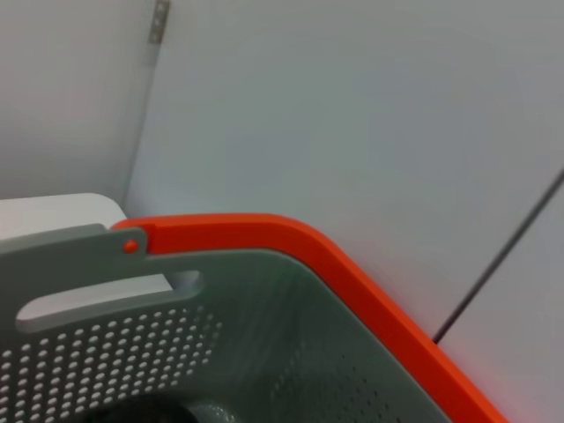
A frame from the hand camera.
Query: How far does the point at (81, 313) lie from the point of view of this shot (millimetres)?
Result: 325
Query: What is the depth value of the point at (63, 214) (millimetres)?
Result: 581
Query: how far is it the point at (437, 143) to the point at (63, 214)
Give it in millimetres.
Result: 421
